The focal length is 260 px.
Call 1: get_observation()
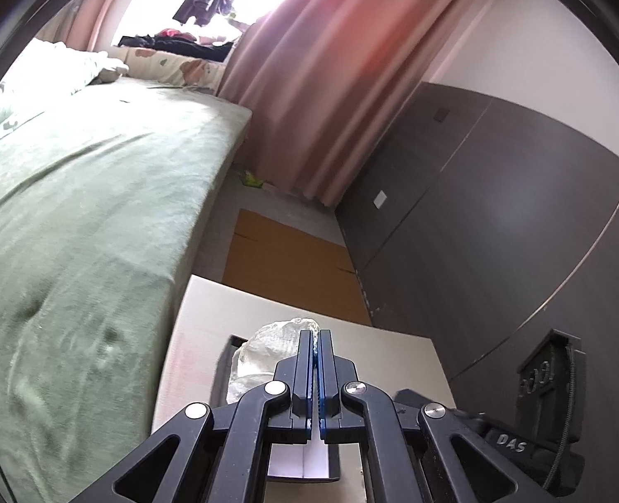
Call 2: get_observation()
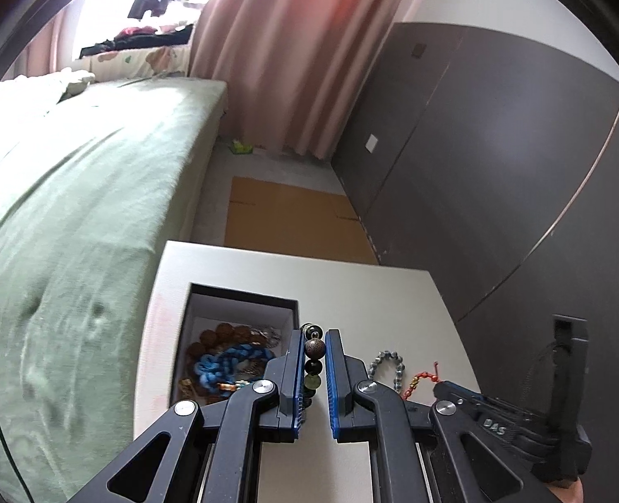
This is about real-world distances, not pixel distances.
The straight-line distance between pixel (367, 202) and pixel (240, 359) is 1187 mm.
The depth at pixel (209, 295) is 219 mm.
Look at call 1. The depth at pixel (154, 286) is 256 mm.
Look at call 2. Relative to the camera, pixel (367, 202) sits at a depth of 1282 mm.
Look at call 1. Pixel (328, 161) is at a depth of 1522 mm.
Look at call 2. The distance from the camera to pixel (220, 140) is 1474 mm.
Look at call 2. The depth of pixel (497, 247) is 587 mm.
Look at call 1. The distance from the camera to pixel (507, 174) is 680 mm.
